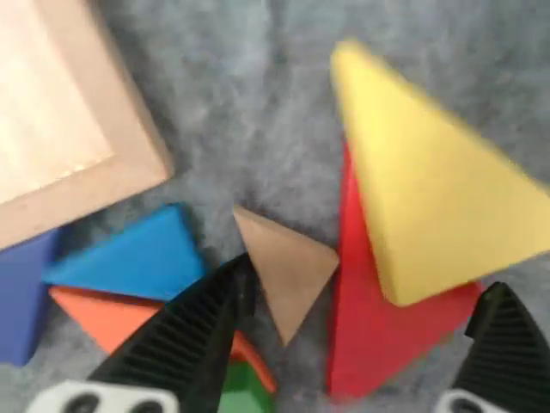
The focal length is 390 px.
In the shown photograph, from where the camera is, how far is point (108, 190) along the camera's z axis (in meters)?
0.099

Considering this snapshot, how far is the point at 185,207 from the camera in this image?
113 mm

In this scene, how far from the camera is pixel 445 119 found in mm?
101

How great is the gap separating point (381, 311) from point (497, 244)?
0.130ft

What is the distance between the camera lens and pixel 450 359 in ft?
0.463

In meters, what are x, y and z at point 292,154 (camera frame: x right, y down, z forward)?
(0.003, -0.015, 0.111)

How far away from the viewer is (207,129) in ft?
0.344

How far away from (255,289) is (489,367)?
0.212 ft

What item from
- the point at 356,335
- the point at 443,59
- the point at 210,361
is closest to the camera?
the point at 210,361

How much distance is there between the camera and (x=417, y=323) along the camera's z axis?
0.421 ft

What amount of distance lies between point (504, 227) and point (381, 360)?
5.9 centimetres

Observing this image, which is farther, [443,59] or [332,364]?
[332,364]

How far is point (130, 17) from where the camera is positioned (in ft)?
0.310

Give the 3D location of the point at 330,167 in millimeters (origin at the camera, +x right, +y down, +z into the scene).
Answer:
(14, -12, 113)

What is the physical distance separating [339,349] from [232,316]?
4.2cm

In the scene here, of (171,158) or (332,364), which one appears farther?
(332,364)

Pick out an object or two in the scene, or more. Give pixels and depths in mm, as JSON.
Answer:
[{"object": "red triangle", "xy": [378, 353], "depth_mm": 131}]

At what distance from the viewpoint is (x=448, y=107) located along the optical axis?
0.111 metres
